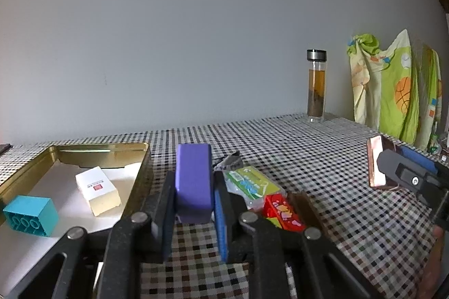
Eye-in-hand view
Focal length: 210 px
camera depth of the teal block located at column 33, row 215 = 15.7 centimeters
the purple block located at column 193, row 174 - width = 1.8 centimeters
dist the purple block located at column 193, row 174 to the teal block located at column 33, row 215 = 19.2 centimeters
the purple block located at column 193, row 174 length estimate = 4.4 centimeters
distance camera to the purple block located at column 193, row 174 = 10.4 centimeters
